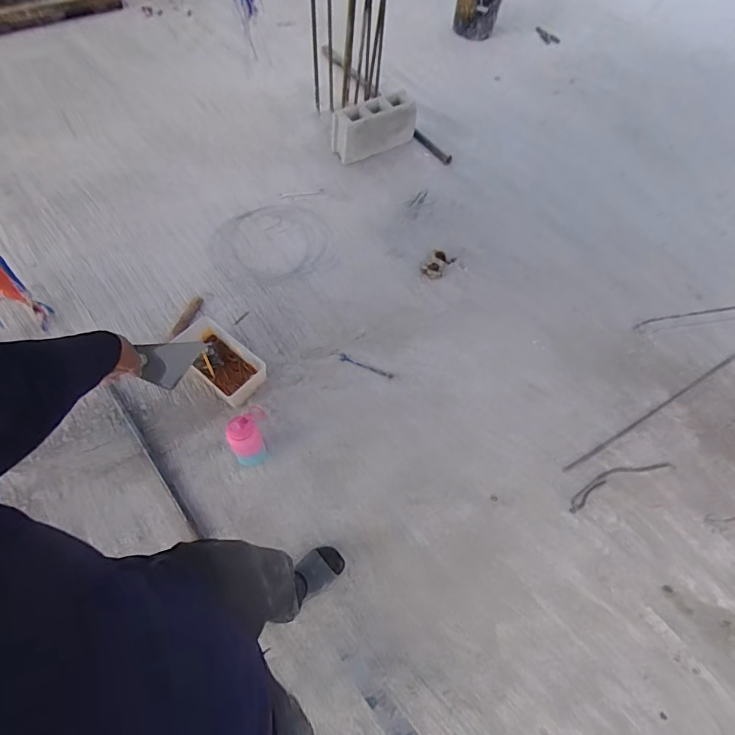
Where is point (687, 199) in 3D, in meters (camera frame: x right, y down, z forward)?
(1.480, -0.779, 2.049)

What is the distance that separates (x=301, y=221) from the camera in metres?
1.789

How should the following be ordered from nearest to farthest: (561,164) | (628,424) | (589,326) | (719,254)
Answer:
1. (628,424)
2. (589,326)
3. (719,254)
4. (561,164)

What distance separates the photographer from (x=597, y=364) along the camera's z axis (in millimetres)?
1586

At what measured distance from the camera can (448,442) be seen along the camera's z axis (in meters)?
1.428

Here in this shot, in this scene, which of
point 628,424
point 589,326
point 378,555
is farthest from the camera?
point 589,326

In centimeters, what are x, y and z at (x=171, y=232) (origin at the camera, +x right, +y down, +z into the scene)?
(-78.5, -54.0, 177.7)

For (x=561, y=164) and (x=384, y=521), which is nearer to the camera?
(x=384, y=521)

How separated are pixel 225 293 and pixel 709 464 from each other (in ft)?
5.661

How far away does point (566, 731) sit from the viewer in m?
1.078

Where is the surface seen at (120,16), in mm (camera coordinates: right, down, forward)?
(-1141, -1619, 2044)

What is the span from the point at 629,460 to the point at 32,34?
2.919 m

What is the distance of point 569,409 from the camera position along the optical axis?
58.86 inches

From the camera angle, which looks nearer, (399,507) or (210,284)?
(399,507)

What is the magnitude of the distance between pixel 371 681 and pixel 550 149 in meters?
2.274

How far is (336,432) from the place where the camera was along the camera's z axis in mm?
1445

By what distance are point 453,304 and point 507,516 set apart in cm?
75.5

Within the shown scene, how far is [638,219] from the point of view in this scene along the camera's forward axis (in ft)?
6.536

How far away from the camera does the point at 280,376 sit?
1.491 m

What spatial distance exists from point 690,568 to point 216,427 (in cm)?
144.2

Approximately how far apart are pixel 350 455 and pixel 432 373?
1.323ft

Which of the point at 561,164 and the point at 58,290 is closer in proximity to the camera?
the point at 58,290

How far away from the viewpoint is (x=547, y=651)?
115.8 centimetres
